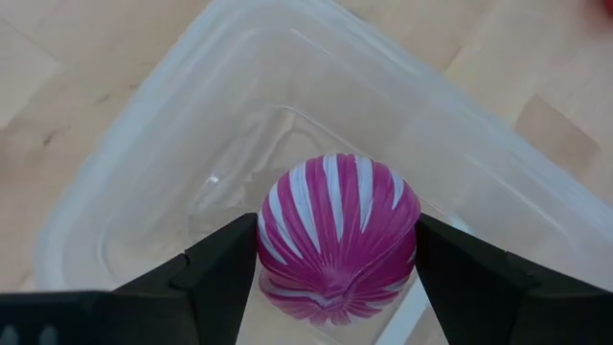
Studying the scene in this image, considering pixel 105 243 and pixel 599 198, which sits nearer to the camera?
pixel 105 243

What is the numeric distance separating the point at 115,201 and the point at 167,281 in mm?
94

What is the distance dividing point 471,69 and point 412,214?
0.349ft

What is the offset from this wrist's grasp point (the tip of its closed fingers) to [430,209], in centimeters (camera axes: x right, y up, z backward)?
(5.0, 0.2, -4.4)

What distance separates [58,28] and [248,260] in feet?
0.448

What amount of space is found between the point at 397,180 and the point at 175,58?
11.3cm

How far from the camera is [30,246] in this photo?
0.428 feet

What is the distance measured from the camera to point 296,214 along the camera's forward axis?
0.297 feet

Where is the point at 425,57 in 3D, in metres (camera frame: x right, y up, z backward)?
(0.059, 0.060, -0.157)

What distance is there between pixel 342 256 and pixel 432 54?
0.122 m

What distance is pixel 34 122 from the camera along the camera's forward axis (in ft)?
0.435

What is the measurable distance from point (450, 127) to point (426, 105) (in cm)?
1.7

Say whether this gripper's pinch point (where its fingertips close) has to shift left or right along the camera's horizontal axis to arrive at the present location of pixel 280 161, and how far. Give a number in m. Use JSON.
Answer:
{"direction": "left", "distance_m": 0.024}

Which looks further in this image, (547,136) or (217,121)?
(547,136)

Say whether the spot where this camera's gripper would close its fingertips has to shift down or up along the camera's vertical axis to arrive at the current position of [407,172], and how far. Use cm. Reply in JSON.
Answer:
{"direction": "up", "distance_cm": 2.1}

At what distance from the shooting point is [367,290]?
3.58 inches

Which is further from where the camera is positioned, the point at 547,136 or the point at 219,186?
the point at 547,136

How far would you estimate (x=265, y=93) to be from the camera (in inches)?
5.74

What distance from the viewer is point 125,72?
0.138 meters

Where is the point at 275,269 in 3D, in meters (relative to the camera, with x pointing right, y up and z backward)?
(-0.010, -0.028, -0.092)

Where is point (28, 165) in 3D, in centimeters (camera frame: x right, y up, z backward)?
(-12.1, 0.4, -13.2)

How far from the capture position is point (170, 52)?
141 millimetres

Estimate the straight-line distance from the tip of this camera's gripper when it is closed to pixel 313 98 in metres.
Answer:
0.069

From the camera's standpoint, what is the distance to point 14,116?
0.432 feet

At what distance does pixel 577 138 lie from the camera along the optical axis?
0.545 ft
